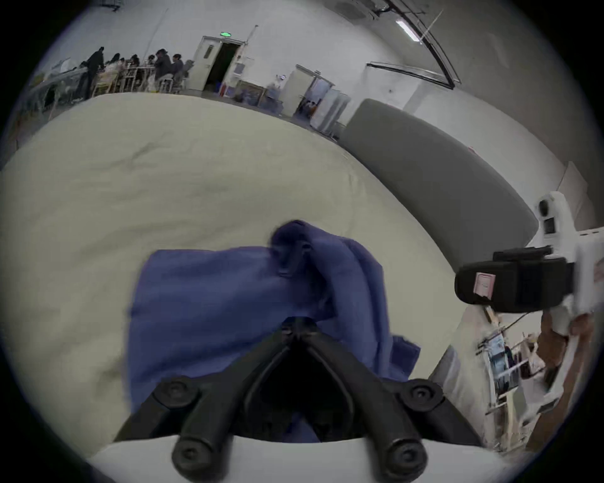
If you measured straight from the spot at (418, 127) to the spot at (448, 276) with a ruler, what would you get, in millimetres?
842 millimetres
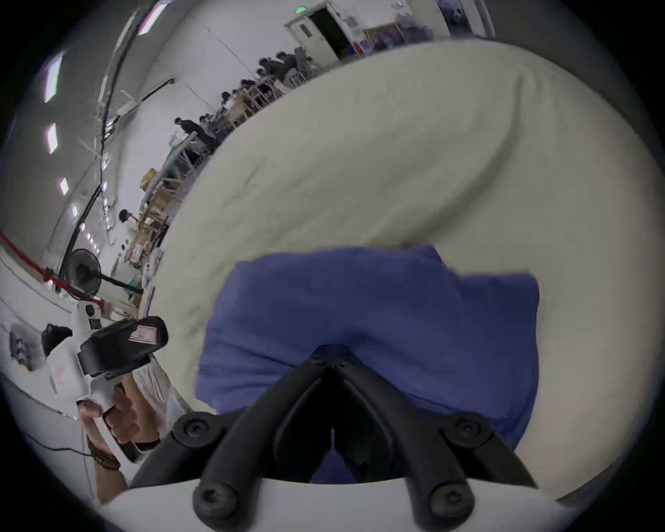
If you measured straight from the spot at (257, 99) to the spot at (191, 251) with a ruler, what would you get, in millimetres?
5908 millimetres
